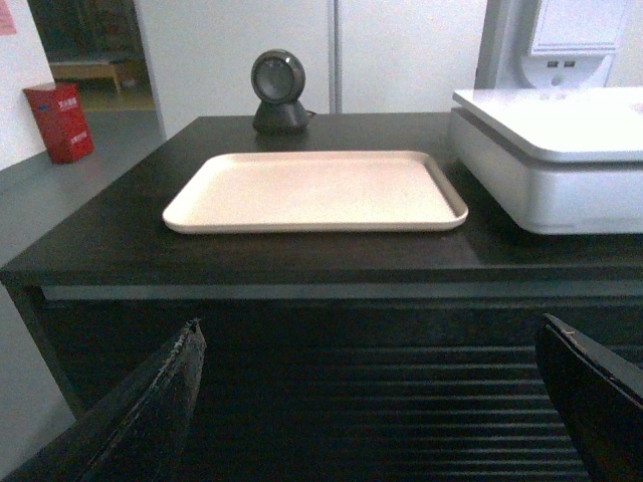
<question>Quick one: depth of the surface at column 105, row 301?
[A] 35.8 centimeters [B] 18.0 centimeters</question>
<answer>[A]</answer>
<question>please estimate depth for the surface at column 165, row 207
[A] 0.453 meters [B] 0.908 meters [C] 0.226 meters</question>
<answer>[A]</answer>
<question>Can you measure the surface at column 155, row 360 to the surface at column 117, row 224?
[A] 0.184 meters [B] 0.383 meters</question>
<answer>[B]</answer>
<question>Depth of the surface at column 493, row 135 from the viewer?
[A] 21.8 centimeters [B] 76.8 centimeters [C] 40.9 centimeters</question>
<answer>[C]</answer>
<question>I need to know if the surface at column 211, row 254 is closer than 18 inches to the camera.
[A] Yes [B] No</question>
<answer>[A]</answer>
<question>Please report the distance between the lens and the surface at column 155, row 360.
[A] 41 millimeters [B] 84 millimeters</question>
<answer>[B]</answer>
